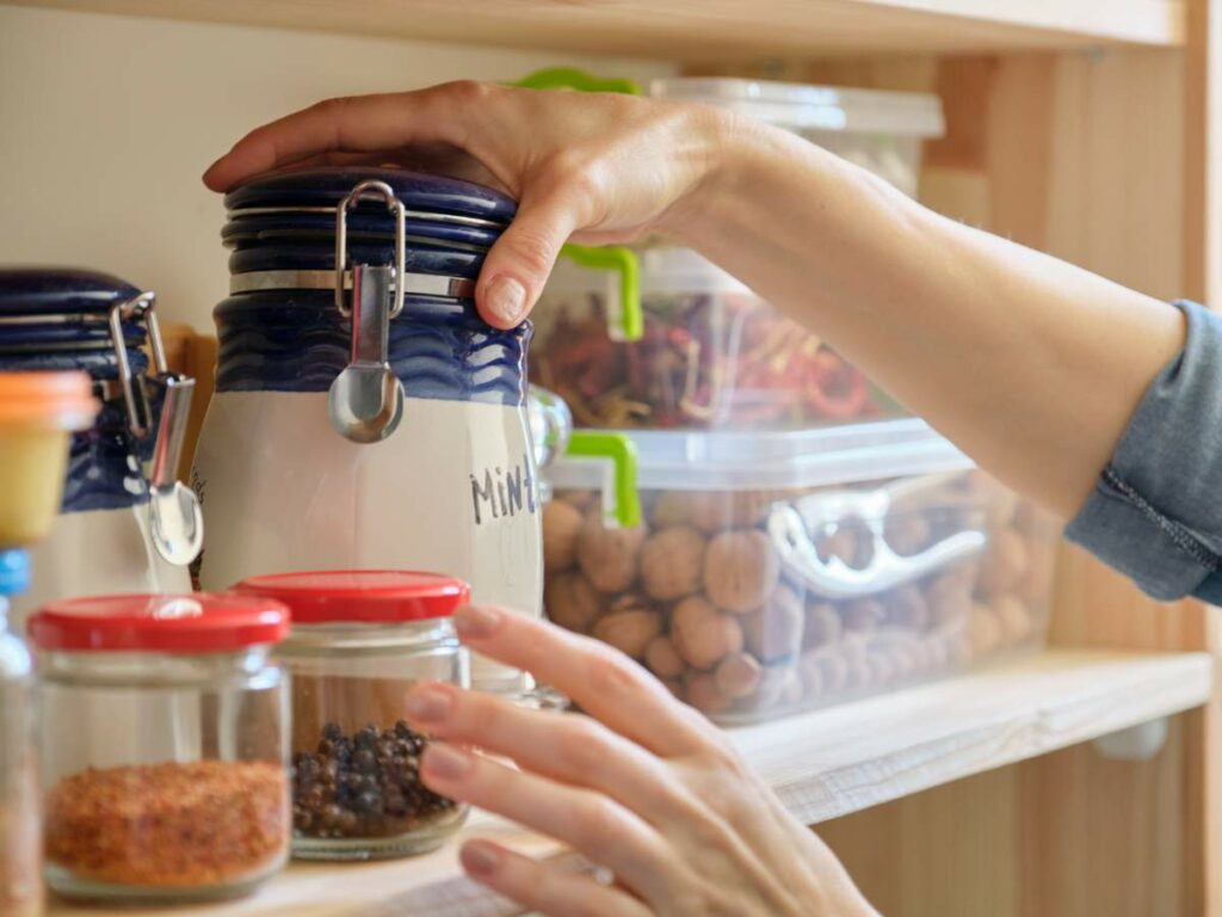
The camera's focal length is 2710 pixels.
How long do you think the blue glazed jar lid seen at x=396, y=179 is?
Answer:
3.8 inches
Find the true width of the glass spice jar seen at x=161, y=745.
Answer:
2.7 inches
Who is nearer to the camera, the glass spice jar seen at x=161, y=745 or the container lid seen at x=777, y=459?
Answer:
The glass spice jar
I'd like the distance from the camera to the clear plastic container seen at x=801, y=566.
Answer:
46.3 inches
